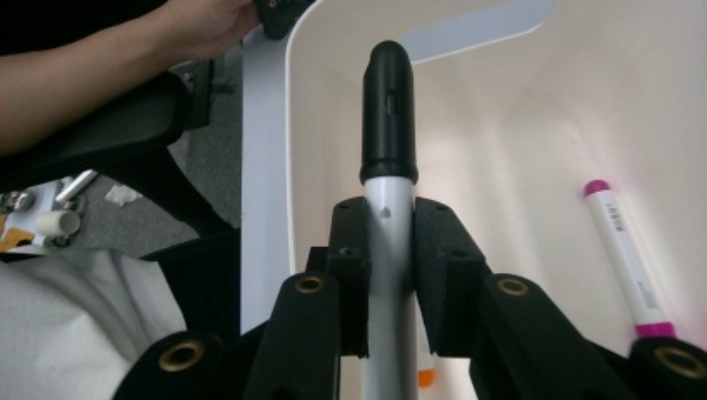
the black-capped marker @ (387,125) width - 1.6 cm.
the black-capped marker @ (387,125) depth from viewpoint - 11.0 cm.
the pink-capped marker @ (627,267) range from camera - 20.8 cm.
